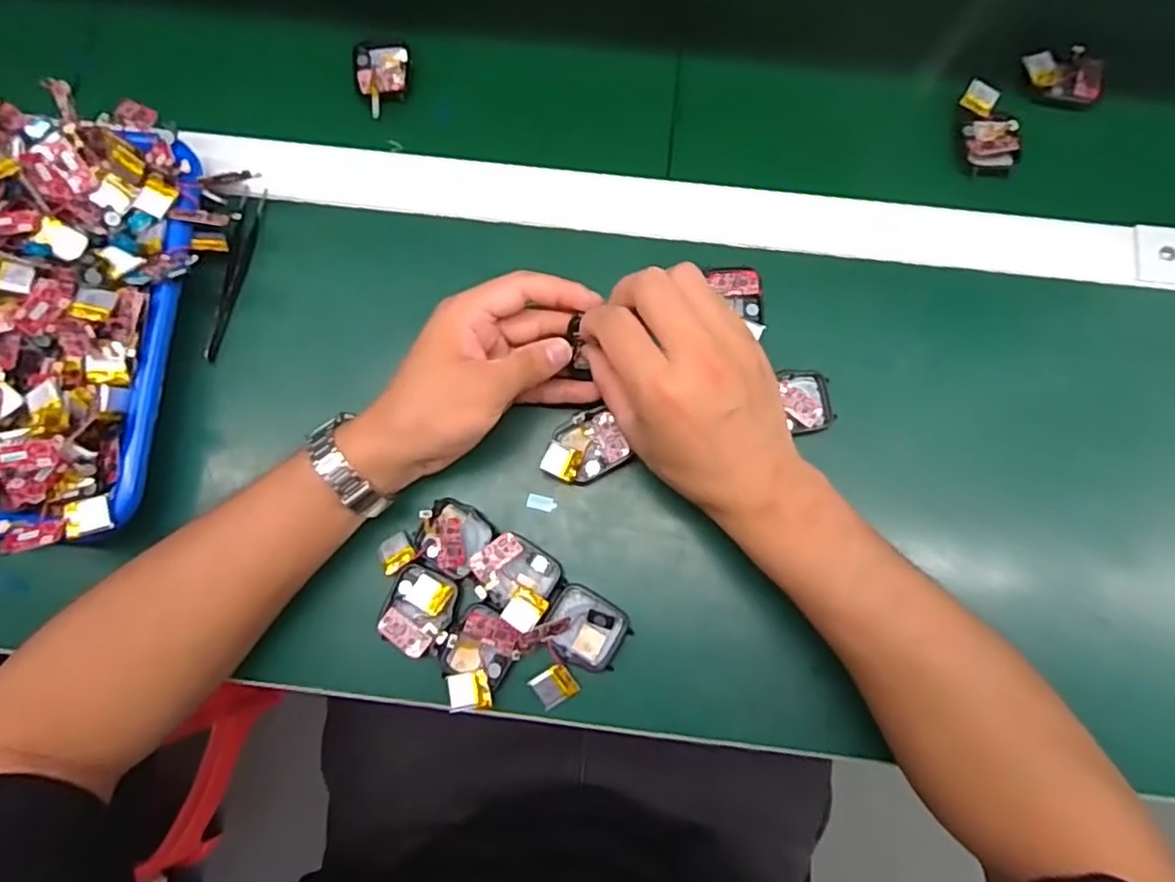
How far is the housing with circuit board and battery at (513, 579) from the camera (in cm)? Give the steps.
Edges: (470, 558), (546, 610)
True size across the view: about 5.2 cm
Apparent size = sqrt((546 - 470)^2 + (610 - 558)^2) = 92 px
Focal length: about 670 px
Distance = focal length * true size / apparent size = 670 * 5.2 / 92 = 37.9 cm
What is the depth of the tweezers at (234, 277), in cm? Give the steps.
Edges: (257, 197), (209, 362)
True size across the view: about 11.0 cm
Apparent size = sqrt((257 - 209)^2 + (362 - 197)^2) = 172 px
Distance = focal length * true size / apparent size = 670 * 11.0 / 172 = 42.8 cm
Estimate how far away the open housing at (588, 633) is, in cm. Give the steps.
Edges: (550, 610), (619, 648)
True size across the view: about 4.5 cm
Apparent size = sqrt((619 - 550)^2 + (648 - 610)^2) = 79 px
Distance = focal length * true size / apparent size = 670 * 4.5 / 79 = 38.2 cm
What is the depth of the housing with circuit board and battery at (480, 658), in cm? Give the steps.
Edges: (496, 613), (451, 712)
True size across the view: about 6.0 cm
Apparent size = sqrt((496 - 451)^2 + (712 - 613)^2) = 109 px
Distance = focal length * true size / apparent size = 670 * 6.0 / 109 = 36.9 cm
